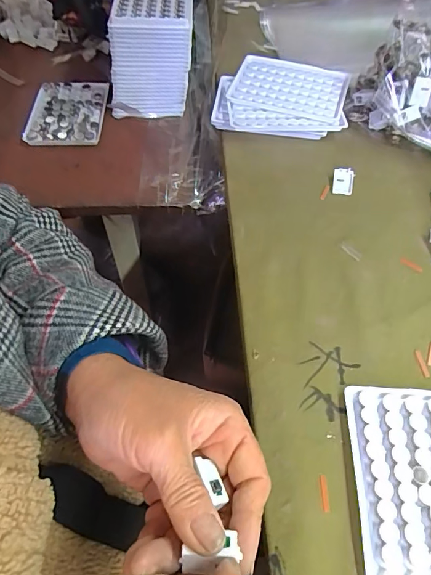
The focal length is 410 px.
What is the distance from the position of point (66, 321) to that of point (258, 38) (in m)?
0.510

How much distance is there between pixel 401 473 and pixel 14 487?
228mm

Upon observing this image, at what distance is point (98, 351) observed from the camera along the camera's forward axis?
9.75 inches

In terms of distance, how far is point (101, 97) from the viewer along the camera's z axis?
55.9 cm

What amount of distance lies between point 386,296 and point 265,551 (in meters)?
0.216

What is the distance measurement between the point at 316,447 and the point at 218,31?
1.920ft

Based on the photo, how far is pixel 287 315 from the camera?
334 mm

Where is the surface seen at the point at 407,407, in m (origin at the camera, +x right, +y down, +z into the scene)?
(0.137, 0.086, 0.290)

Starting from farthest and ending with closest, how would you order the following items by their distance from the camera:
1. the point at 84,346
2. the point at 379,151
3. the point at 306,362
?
the point at 379,151
the point at 306,362
the point at 84,346

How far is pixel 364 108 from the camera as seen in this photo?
1.553 feet

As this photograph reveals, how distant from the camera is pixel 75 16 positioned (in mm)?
573

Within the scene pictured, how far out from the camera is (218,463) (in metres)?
0.226

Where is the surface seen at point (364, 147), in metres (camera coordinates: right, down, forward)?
(0.168, -0.157, 0.464)

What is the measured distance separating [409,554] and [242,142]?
1.318 ft

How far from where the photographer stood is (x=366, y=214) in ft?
1.306

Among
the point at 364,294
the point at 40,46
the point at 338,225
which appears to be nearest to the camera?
the point at 364,294

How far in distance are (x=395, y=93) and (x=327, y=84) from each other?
8.8 centimetres

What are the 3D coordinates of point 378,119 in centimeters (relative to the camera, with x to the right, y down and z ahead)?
(18.2, -18.7, 46.0)

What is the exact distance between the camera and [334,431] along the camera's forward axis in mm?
287

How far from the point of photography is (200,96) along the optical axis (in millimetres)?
560

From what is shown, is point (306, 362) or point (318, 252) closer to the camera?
point (306, 362)

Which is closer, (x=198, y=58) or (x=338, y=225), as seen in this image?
(x=338, y=225)

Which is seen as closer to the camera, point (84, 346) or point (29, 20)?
point (84, 346)
